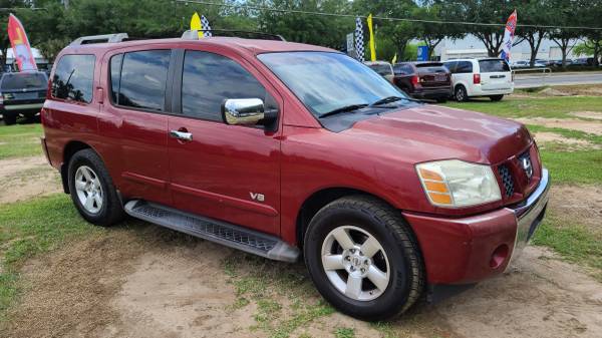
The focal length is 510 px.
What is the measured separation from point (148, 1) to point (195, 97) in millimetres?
34846

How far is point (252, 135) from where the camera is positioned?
11.6 feet

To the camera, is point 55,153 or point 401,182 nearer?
point 401,182

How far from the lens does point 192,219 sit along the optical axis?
416cm

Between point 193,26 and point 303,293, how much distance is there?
54.9 feet

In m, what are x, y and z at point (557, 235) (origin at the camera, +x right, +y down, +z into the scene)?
(2.21, 0.57, 4.43)

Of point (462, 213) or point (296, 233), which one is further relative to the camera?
point (296, 233)

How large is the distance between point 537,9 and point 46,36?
40.5 metres

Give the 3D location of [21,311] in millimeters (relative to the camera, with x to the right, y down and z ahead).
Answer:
(-1889, 963, 3471)

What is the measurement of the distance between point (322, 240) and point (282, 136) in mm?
724

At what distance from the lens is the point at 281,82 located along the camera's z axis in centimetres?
352

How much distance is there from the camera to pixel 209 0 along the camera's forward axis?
40281mm

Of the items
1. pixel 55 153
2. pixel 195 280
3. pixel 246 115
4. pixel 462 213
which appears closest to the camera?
pixel 462 213

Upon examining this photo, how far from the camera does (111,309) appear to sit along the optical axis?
3.45m

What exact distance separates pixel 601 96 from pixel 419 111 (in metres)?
17.7

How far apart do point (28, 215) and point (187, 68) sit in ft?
9.17

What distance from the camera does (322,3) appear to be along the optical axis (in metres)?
43.2

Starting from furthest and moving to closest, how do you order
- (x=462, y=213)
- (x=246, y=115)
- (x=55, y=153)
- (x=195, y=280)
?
(x=55, y=153) > (x=195, y=280) > (x=246, y=115) > (x=462, y=213)

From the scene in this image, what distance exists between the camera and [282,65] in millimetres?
3725

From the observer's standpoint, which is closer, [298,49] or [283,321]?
[283,321]

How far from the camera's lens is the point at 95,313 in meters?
3.40

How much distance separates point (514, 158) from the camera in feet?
10.3

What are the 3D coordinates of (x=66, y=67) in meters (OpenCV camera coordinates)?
(-2.37, -1.02, 5.19)
